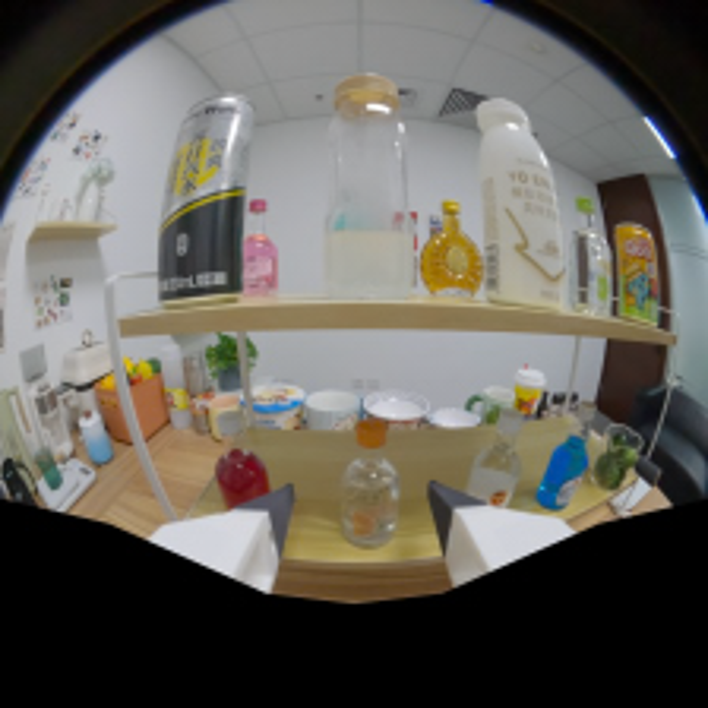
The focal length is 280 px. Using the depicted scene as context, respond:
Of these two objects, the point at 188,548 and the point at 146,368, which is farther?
the point at 146,368

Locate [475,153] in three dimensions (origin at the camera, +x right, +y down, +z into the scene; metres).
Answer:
(0.994, -1.661, 1.620)

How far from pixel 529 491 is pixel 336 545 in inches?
7.26

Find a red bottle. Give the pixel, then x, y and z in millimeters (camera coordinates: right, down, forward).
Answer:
[238,475], at (-77, 80, 160)

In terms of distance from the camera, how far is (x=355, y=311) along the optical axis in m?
0.113

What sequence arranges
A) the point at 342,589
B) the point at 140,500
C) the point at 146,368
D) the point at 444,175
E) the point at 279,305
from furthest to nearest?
the point at 444,175 → the point at 146,368 → the point at 140,500 → the point at 342,589 → the point at 279,305

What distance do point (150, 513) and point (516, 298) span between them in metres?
0.557

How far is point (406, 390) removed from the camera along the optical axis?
208.9 centimetres

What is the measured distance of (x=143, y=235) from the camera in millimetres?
832

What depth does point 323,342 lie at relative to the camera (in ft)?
6.592

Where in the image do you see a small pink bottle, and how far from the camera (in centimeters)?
[260,254], 22.9 centimeters

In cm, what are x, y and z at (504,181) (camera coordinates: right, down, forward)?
(8.2, -9.6, 11.2)

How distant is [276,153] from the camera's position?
166.2cm

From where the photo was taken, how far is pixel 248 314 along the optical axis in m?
0.114

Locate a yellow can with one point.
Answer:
(636, 273)

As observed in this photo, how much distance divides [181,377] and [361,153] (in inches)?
26.03

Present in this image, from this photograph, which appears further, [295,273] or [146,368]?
[295,273]

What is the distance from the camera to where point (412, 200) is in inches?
68.97

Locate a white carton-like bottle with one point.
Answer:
(519, 207)

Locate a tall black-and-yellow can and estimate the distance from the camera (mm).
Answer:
[207,197], 112 mm

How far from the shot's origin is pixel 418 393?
2.095 meters

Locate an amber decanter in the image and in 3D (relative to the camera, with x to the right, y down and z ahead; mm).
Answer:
(453,254), at (90, -92, 227)

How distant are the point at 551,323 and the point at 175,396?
2.388ft
